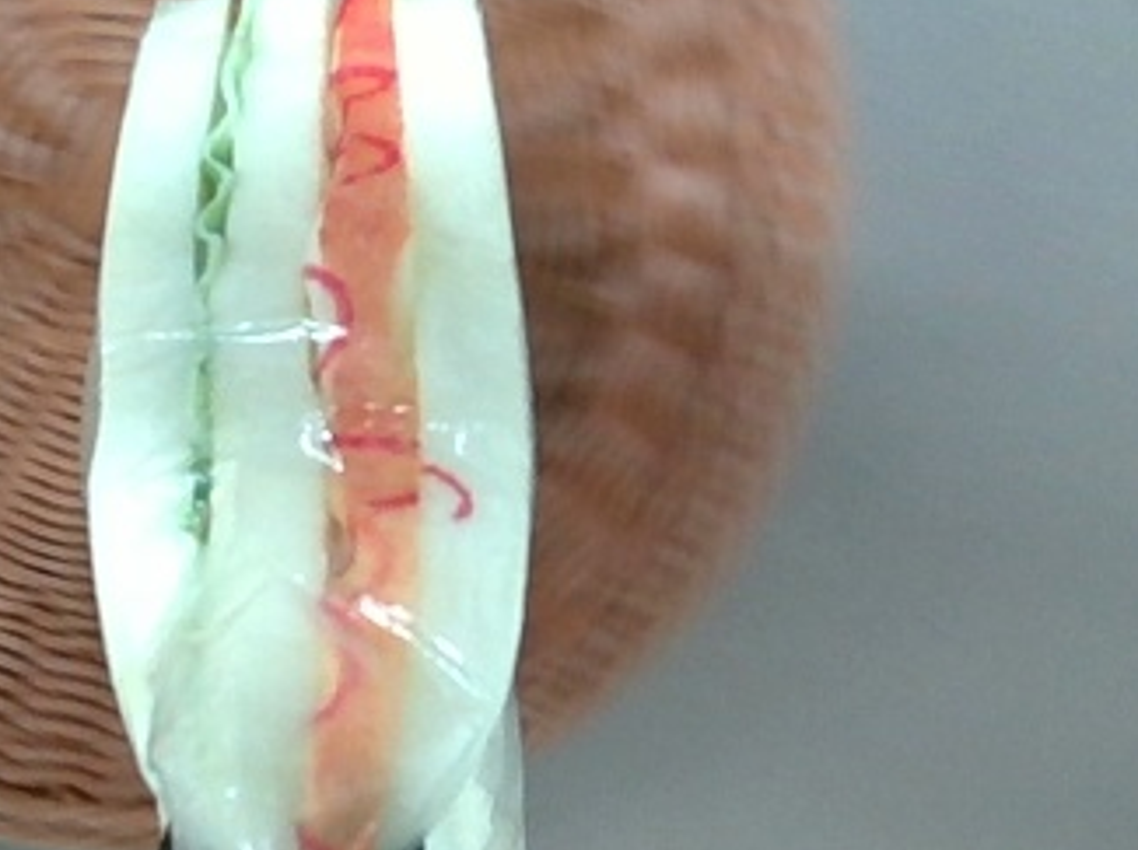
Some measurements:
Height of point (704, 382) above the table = 2.0 inches.
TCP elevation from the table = 6.9 inches.
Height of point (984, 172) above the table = 0.0 inches.
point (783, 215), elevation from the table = 2.4 inches.
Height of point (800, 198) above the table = 2.4 inches.
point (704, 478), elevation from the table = 2.3 inches.
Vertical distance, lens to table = 12.5 inches.
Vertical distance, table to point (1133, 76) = 0.0 inches.
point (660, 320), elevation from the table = 1.3 inches.
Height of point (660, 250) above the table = 1.1 inches.
